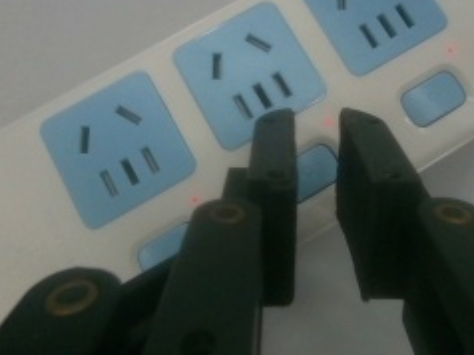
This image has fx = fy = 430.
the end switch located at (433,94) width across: 0.012 metres
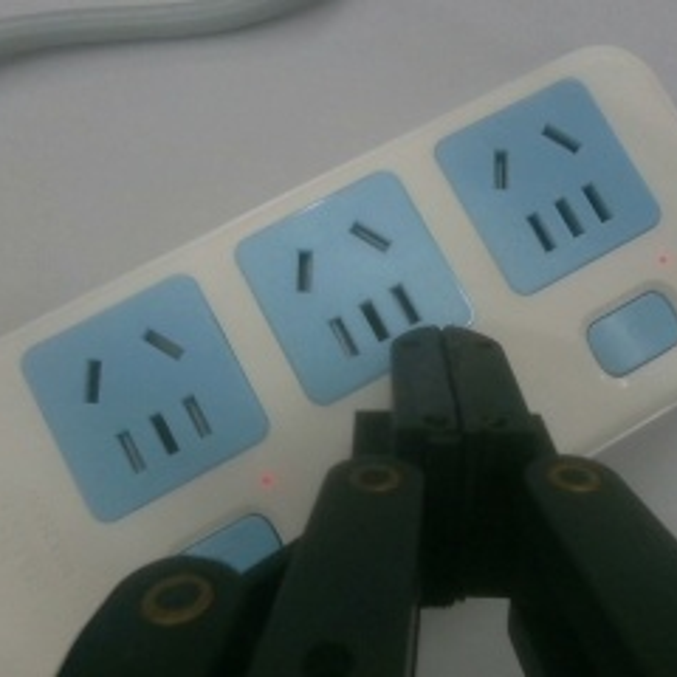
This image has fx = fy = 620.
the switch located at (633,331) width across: 0.011 metres
